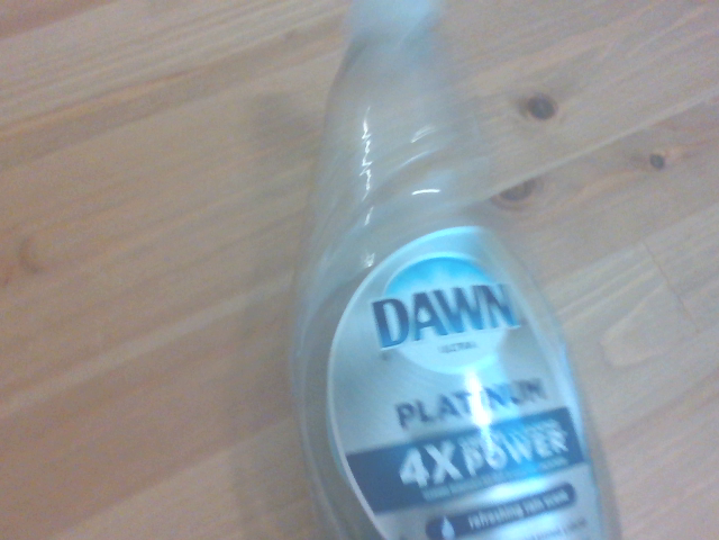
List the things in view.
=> A clear Dawn bottle and a wooden surface are in view.
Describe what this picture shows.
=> A slightly blurry, clear bottle of Dawn Platinum dish soap lies on a light brown wooden surface with visible grain and knots.
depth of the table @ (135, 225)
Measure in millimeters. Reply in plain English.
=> Roughly 285 millimeters.
